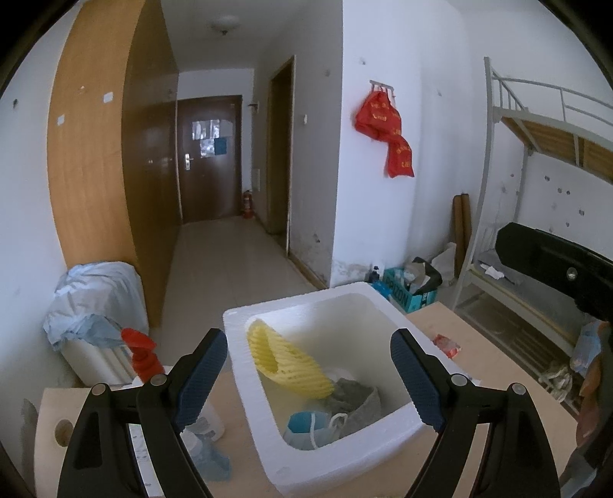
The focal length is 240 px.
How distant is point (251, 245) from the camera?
2.696 meters

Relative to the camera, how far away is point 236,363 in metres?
0.174

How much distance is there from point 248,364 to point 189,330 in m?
1.493

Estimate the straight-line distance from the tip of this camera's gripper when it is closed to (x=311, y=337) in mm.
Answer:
149

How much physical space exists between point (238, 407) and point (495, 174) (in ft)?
8.084

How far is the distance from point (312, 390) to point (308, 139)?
1768 mm

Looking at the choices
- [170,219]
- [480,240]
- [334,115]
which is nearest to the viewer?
[334,115]

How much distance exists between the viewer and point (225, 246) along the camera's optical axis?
2.640m

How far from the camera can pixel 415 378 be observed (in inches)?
3.10

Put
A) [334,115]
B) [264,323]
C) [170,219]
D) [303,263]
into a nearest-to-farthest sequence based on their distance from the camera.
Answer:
[264,323] < [334,115] < [303,263] < [170,219]

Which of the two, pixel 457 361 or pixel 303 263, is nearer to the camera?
pixel 457 361

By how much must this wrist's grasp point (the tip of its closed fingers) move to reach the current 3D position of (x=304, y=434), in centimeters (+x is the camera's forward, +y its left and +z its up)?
(2.8, 0.3, -10.4)

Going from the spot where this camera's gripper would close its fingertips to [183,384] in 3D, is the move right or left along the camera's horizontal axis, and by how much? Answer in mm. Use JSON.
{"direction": "left", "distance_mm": 44}

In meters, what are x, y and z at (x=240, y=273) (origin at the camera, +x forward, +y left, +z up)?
(2.119, 0.626, -0.068)

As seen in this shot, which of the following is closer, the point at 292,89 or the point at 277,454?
the point at 277,454

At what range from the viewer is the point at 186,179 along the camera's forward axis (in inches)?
123.33

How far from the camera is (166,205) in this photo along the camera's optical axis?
7.152 ft

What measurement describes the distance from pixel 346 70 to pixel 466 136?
4.746ft

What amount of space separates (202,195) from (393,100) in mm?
3081

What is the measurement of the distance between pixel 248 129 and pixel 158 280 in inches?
108.37

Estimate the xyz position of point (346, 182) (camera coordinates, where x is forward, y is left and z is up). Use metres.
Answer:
(1.397, -0.242, 0.527)

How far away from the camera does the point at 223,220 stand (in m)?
3.522

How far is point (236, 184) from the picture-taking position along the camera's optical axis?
350.9 centimetres

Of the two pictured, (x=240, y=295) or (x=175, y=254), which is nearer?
(x=240, y=295)

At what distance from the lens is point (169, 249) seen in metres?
2.173

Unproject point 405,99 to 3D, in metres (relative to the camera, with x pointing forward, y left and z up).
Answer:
(1.263, -0.693, 1.194)

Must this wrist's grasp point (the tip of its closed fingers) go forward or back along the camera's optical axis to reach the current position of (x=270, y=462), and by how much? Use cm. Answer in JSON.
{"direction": "back", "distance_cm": 2.7}
